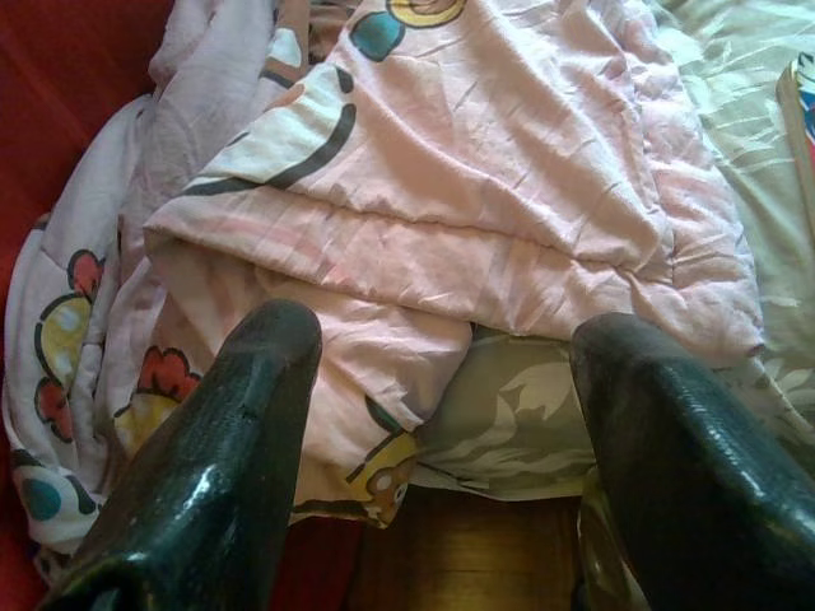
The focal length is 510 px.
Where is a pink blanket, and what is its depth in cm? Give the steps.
Position in the image: (485, 162)
Endpoints: (13, 286), (737, 220)
Span in the image = sqrt((737 - 13)**2 + (286 - 220)**2) = 727 px
Actual span ~ 46.5 cm
Depth = focal length * actual span / span in the image = 510 * 46.5 / 727 = 32.6 cm
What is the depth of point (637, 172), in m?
0.30
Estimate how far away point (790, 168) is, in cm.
31.4
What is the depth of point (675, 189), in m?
0.30
